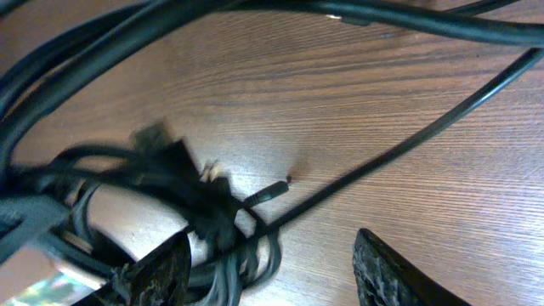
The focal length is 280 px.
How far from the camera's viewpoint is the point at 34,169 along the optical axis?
0.102 meters

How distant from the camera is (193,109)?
292 millimetres

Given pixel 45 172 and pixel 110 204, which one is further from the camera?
pixel 110 204

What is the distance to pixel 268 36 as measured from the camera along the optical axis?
22.2 cm

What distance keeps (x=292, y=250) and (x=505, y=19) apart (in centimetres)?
24.1

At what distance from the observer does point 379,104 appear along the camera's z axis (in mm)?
194

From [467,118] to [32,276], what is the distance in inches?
41.57

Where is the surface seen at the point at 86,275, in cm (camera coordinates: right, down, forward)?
(-9.7, 6.6, 14.5)

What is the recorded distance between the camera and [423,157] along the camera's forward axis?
0.189 metres

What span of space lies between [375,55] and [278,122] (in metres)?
0.094

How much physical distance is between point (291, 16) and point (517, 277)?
0.239 metres

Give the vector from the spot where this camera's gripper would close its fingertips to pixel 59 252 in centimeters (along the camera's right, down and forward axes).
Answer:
(-10.4, 1.5, 4.1)

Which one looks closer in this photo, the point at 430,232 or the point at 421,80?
the point at 421,80

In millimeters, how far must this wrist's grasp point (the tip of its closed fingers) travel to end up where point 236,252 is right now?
32

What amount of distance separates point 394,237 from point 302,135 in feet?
0.363

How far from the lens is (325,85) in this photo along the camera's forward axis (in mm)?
209

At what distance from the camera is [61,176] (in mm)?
103

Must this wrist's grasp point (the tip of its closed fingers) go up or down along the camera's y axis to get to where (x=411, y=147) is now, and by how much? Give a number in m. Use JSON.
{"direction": "up", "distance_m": 0.038}

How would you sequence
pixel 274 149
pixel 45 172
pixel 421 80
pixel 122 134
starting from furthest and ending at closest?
pixel 122 134, pixel 274 149, pixel 421 80, pixel 45 172

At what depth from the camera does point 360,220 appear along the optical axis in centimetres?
23.0

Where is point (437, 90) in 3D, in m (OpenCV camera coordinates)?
(0.106, -0.039, 0.173)

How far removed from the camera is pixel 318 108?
8.60 inches

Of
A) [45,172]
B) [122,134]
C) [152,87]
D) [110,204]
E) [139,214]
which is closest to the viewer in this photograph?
[45,172]

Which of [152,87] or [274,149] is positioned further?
[152,87]

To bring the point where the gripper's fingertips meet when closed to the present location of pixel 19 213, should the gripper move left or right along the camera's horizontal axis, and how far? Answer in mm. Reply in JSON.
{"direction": "left", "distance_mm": 95}

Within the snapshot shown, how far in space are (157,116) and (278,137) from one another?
16.4 cm

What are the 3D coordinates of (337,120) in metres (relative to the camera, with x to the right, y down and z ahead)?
(0.053, -0.024, 0.213)
